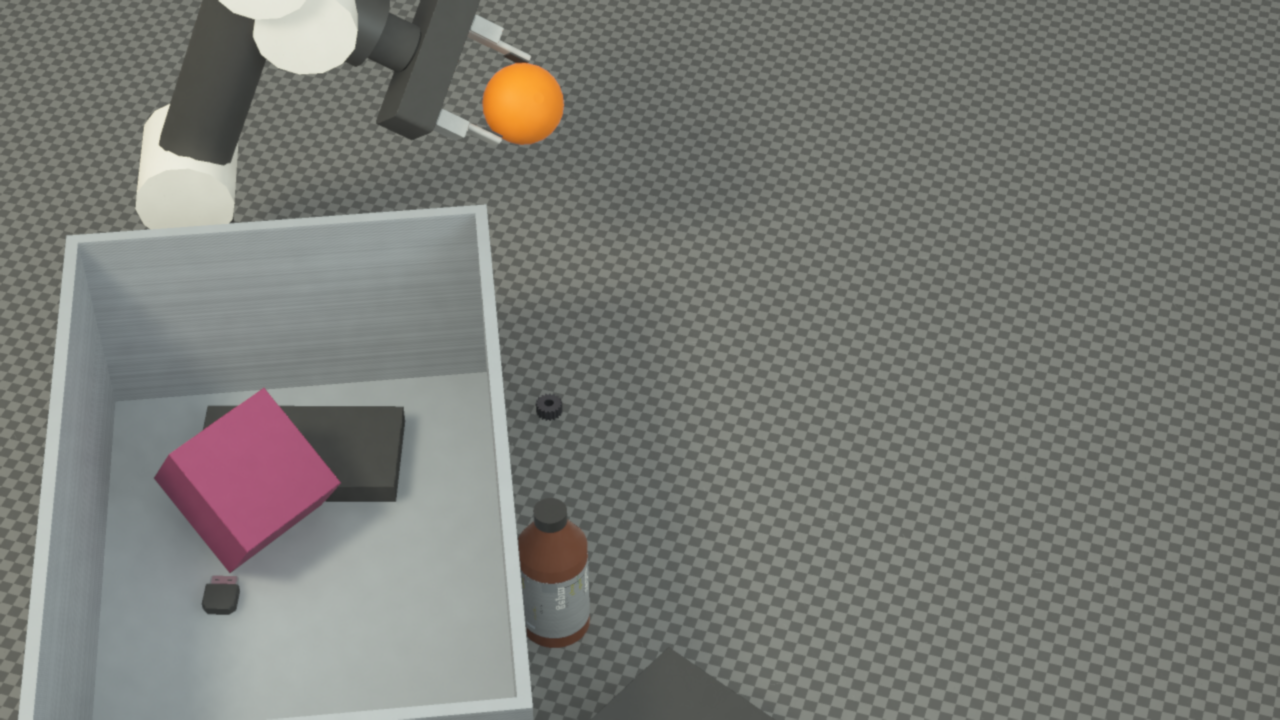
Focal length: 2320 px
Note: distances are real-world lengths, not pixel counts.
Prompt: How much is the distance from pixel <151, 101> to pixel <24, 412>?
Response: roughly 0.50 meters

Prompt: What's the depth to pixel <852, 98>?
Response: roughly 2.70 meters

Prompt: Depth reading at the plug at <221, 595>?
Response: roughly 2.16 meters

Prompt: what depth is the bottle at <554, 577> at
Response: roughly 2.07 meters

